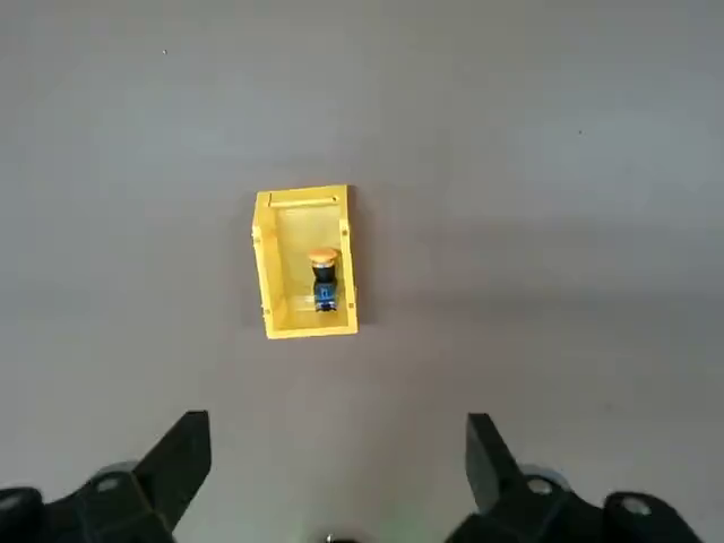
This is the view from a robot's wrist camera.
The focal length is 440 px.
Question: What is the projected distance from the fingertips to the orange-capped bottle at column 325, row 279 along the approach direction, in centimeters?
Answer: 42.2 cm

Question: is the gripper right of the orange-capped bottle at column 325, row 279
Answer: yes

